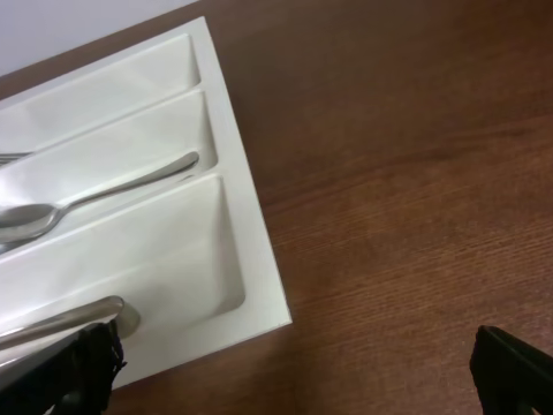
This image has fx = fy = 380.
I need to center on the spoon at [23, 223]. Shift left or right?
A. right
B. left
B
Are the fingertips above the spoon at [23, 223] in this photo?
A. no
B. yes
A
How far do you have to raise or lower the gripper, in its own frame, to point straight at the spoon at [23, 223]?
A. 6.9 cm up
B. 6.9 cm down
B
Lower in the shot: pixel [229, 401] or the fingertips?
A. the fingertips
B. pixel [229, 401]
B
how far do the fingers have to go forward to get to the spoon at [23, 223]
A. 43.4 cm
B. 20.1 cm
B
